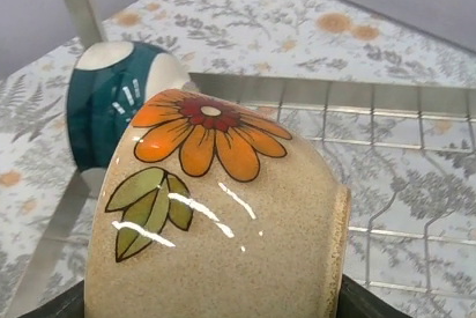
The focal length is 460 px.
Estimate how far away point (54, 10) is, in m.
0.574
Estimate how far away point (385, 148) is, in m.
0.415
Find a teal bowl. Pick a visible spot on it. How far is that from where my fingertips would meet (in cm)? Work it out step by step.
Where the fingertips would meet: pixel (218, 284), depth ≈ 14.9 cm
Teal bowl: pixel (113, 100), depth ≈ 27.5 cm
Ahead = object depth − fingertip depth = 27.5 − 14.9 = 12.6 cm
Right of the fingertips ≈ -6.4 cm
Down from the fingertips ≈ -9.5 cm
Straight-line distance = √(ahead² + right² + down²) = √(12.6² + (-6.4)² + (-9.5)²) = 17.0 cm
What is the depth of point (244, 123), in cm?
13.7
